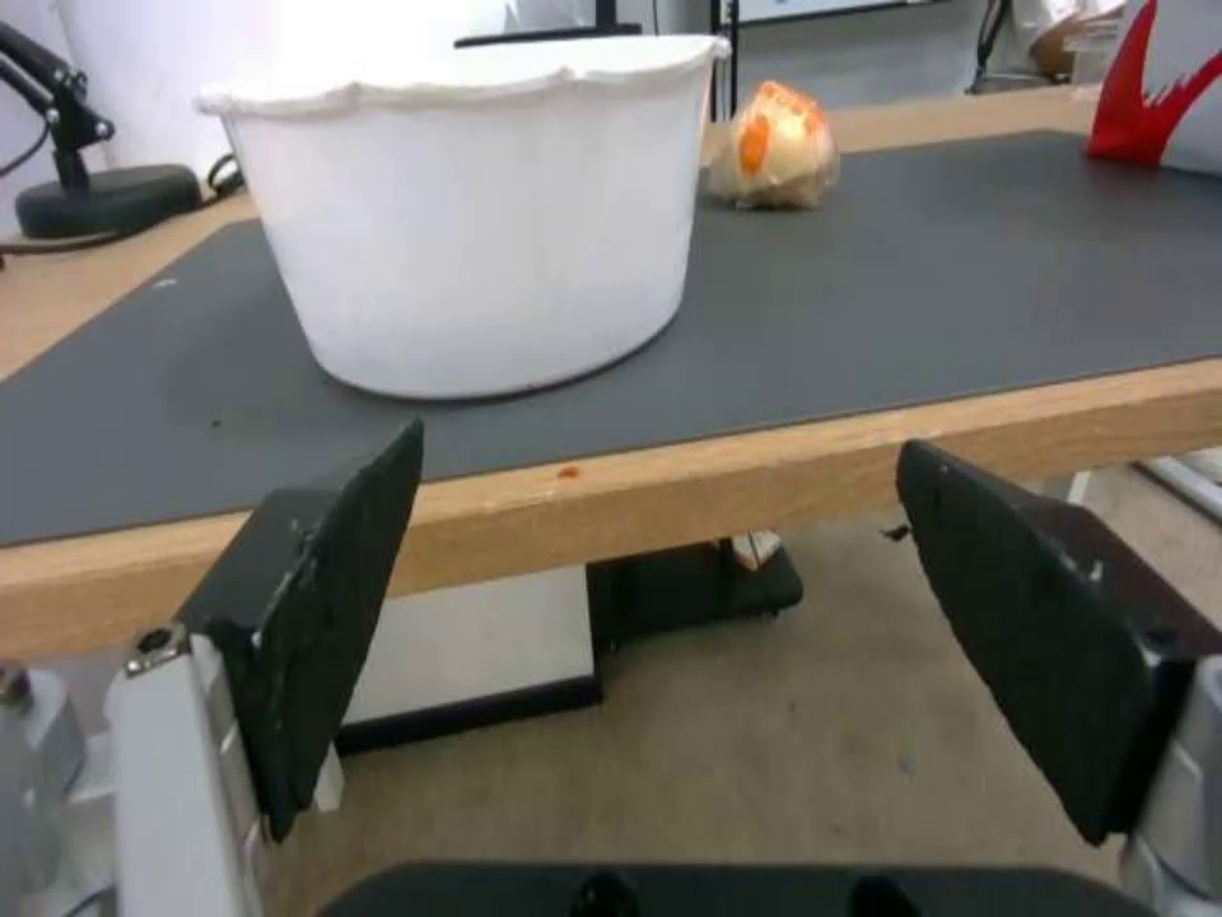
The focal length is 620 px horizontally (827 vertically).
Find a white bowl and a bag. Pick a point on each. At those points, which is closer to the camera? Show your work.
White bowl: pixel (477, 214), depth ≈ 22.4 cm
Bag: pixel (1160, 97), depth ≈ 45.1 cm
Depths: 22.4 < 45.1
Closer: white bowl
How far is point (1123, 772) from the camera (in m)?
0.078
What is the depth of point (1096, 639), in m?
0.080
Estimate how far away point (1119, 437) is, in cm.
24.6
